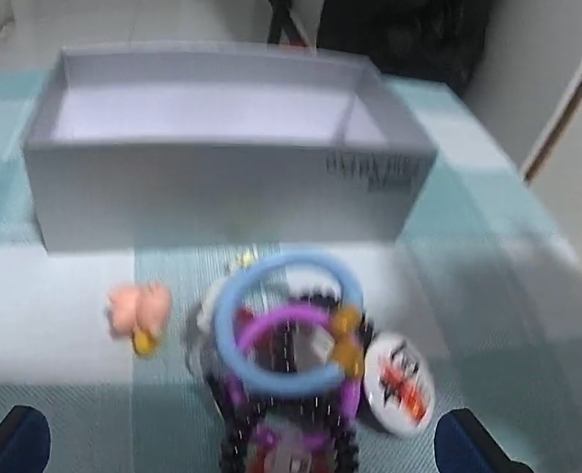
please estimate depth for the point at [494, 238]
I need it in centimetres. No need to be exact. The camera is 27 centimetres from the point at [494, 238].
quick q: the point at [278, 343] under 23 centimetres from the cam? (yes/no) yes
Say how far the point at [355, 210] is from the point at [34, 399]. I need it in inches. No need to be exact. Close to 6 inches.
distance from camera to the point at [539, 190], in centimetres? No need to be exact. Its depth is about 53 centimetres.
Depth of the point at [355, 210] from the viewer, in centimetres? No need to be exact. Maybe 22 centimetres.
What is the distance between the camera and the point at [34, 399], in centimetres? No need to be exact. It's roughly 14 centimetres from the lens.
